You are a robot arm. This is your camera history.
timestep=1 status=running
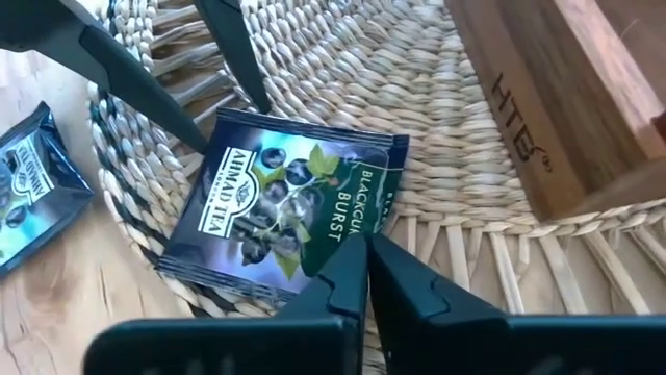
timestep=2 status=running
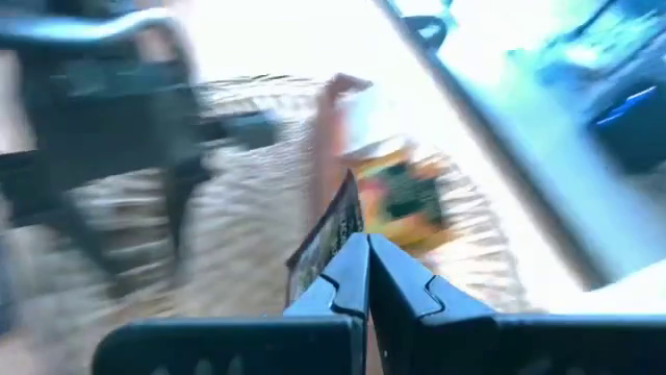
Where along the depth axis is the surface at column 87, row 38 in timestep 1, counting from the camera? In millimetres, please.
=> 103 mm
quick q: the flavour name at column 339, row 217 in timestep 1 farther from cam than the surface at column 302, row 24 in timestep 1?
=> no
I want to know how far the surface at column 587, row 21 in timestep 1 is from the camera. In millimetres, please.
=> 78 mm
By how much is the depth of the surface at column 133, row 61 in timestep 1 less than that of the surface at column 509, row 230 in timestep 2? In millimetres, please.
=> 226 mm
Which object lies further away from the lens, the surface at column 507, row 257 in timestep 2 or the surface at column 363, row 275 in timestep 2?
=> the surface at column 507, row 257 in timestep 2
